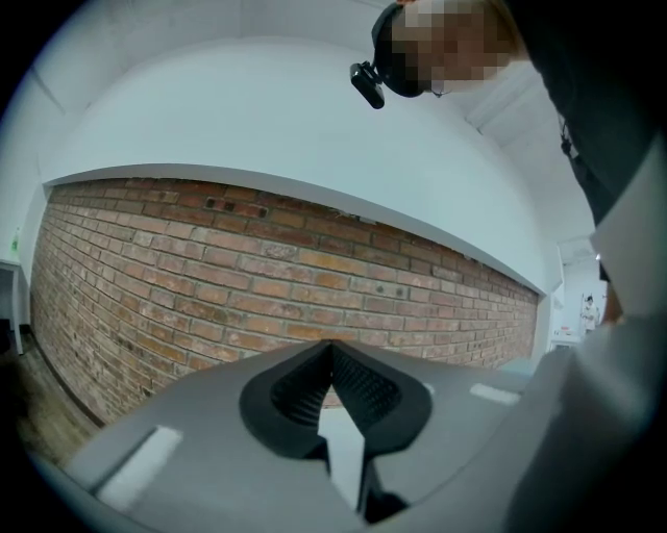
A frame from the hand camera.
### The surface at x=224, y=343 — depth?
Maybe 38.3 centimetres.

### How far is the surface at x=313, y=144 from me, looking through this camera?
It's 38.2 centimetres away.

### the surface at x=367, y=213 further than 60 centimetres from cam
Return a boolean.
False

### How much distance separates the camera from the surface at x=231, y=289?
That's 41.3 centimetres.

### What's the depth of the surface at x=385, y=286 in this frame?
Approximately 52.9 centimetres.

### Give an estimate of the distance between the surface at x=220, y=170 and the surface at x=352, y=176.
About 36.2 centimetres, straight-line.

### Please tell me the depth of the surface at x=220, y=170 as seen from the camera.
33.0 centimetres from the camera.

